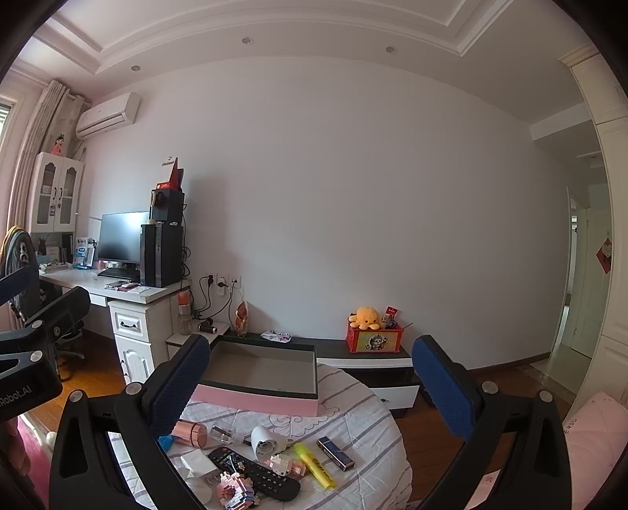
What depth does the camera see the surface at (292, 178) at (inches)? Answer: 59.9
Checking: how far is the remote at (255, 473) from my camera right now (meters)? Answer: 0.254
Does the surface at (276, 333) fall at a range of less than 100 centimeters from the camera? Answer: no
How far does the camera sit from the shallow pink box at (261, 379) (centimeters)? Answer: 54.5
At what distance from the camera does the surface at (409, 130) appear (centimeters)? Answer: 150.0
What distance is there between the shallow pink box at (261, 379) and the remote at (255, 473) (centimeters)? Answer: 29.5
